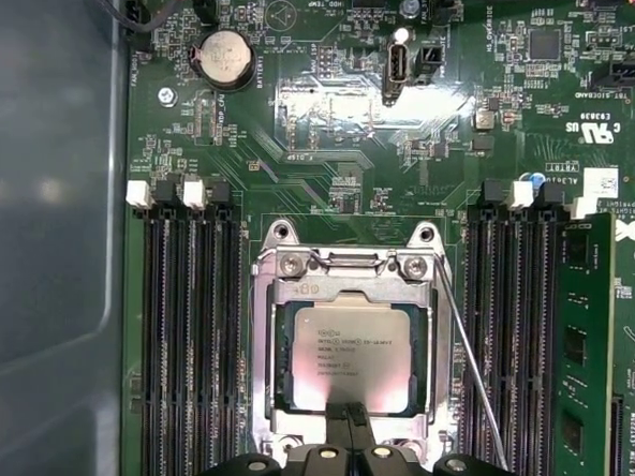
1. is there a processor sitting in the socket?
yes, there is
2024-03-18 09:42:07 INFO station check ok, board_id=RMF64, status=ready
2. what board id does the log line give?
RMF64
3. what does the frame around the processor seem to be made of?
it looks like it's made of shiny metal.
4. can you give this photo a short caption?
gripper over a computer motherboard
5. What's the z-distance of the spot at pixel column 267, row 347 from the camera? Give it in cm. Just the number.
16.3
